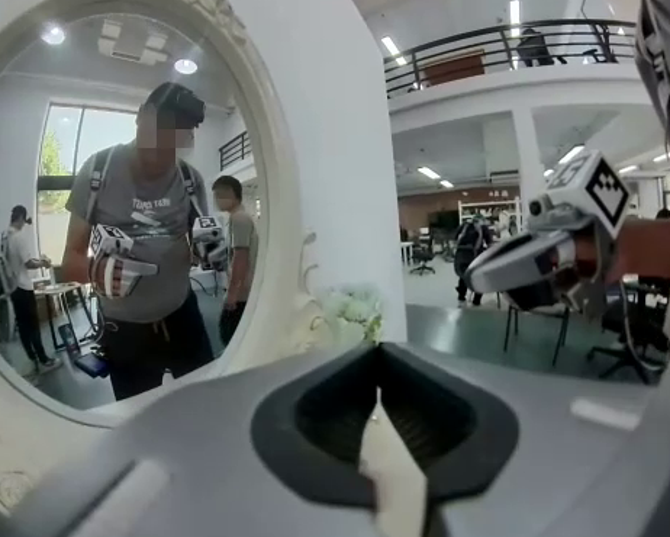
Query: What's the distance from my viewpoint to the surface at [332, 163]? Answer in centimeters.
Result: 49.4 centimeters
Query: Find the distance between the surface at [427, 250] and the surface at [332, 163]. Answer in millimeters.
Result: 4489 millimeters
